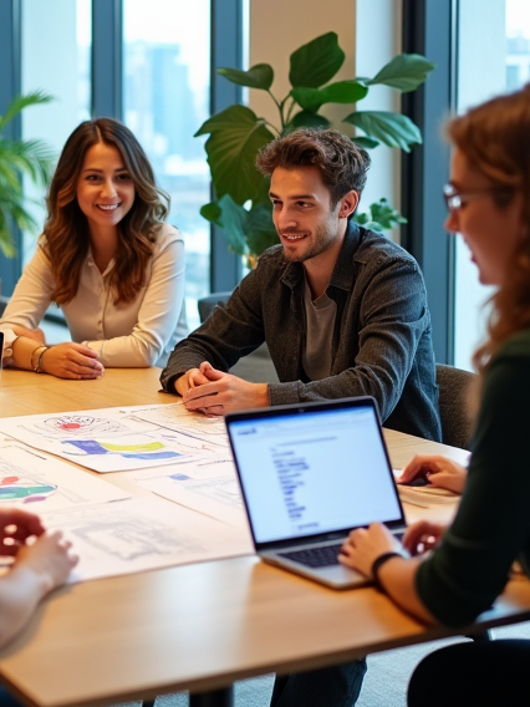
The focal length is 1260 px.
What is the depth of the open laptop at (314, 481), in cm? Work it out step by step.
Edges: (297, 405), (342, 589)
Real size ≈ 27.5 cm
Size in pixels = sqrt((342 - 297)^2 + (589 - 405)^2) = 189 px
Distance = focal length * real size / size in pixels = 1260 * 27.5 / 189 = 183.3 cm
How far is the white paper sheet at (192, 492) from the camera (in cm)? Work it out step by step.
Edges: (136, 478), (247, 524)
Real size ≈ 20.4 cm
Size in pixels = sqrt((247 - 136)^2 + (524 - 478)^2) = 120 px
Distance = focal length * real size / size in pixels = 1260 * 20.4 / 120 = 214.2 cm
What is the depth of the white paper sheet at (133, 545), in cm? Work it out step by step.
Edges: (69, 576), (252, 545)
Real size ≈ 27.4 cm
Size in pixels = sqrt((252 - 69)^2 + (576 - 545)^2) = 186 px
Distance = focal length * real size / size in pixels = 1260 * 27.4 / 186 = 185.6 cm
